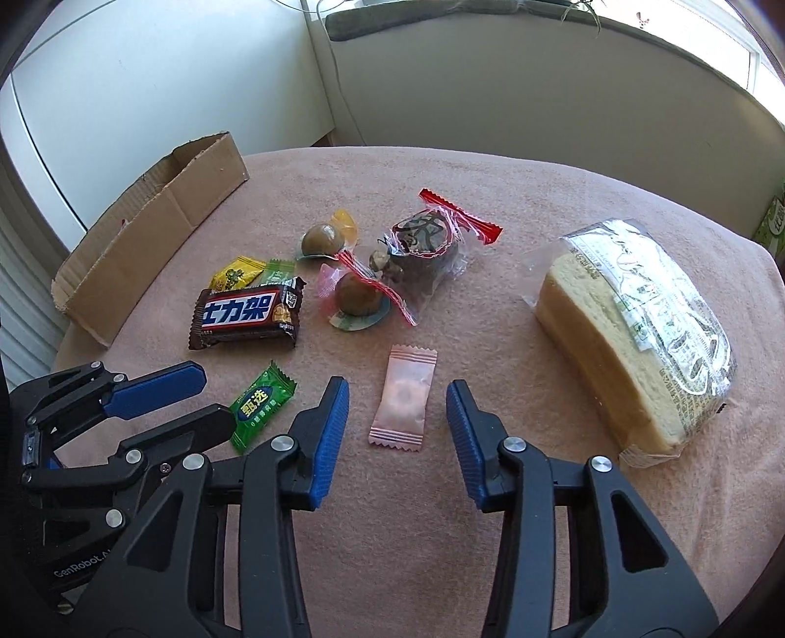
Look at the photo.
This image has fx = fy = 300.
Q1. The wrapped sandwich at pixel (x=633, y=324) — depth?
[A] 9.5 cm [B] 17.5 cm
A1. [A]

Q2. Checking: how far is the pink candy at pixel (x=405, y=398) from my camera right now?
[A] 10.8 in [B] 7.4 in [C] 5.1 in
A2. [C]

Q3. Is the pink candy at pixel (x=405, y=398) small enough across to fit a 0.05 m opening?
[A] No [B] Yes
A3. [B]

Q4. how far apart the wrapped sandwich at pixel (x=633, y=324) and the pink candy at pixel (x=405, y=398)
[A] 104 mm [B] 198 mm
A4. [A]

